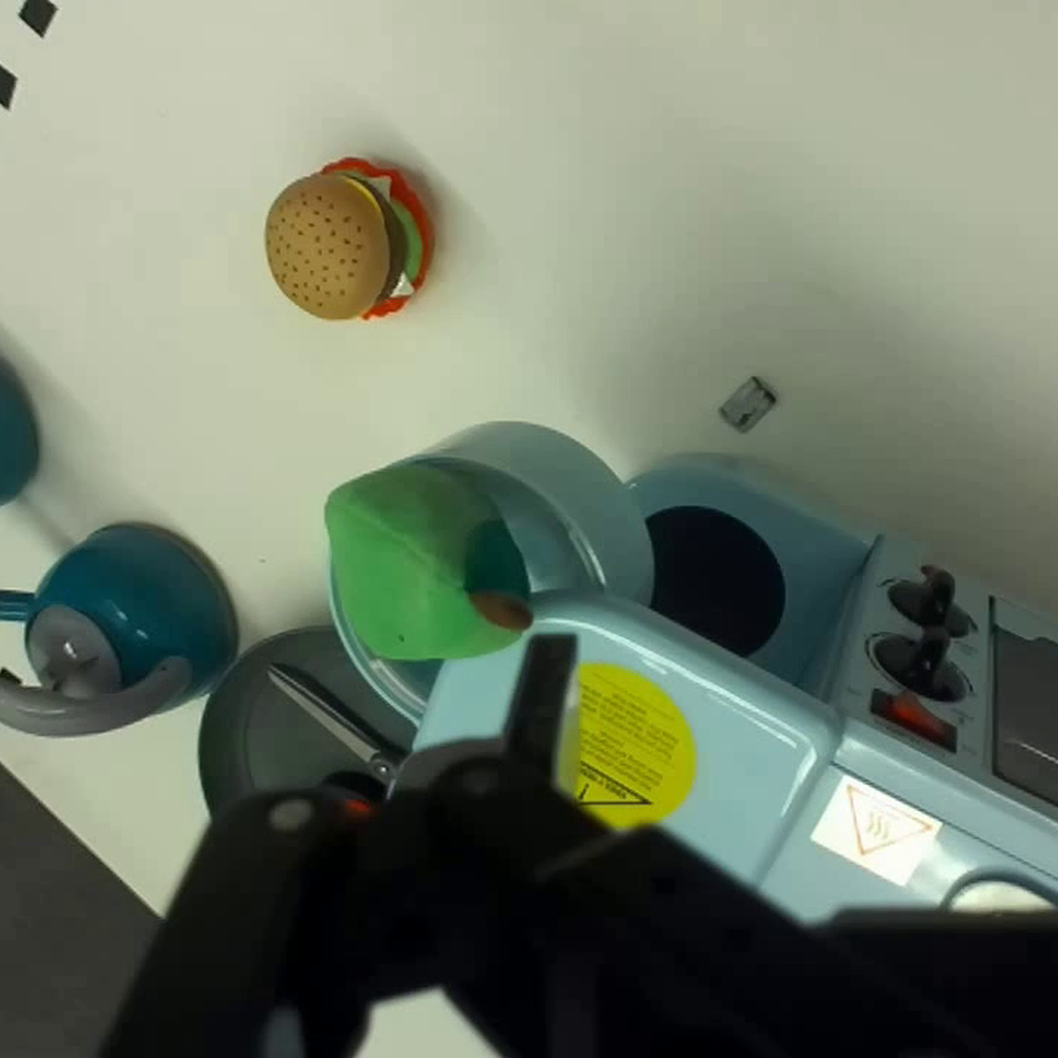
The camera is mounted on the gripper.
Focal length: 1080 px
Edge to edge, how wide is the toy hamburger at (347,222)? Reply in plain English.
Maybe 3.2 in.

Along the viewing direction, how far away is the toy hamburger at (347,222)? Reply in plain English.
19.9 in, roughly.

